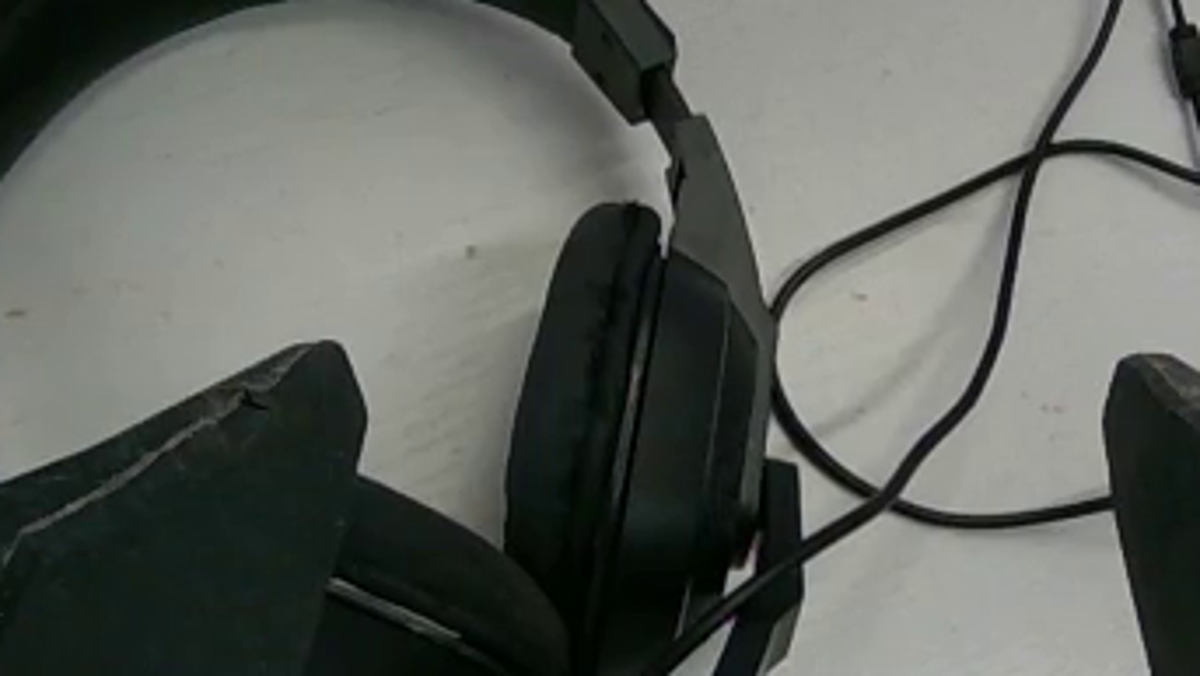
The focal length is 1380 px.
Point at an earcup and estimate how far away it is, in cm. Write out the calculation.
Pixel: (603, 274)
Endpoints: (539, 581), (611, 203)
Span in pixels = √((611 − 539)² + (581 − 203)²) = 385 px
Real span ≈ 7.4 cm
Distance from the camera = focal length × real span ÷ span in pixels = 1380 × 7.4 ÷ 385 = 26.5 cm
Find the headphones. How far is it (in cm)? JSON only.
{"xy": [463, 653], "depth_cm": 21.2}
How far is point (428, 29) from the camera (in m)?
0.33
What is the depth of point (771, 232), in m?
0.34
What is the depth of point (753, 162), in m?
0.34
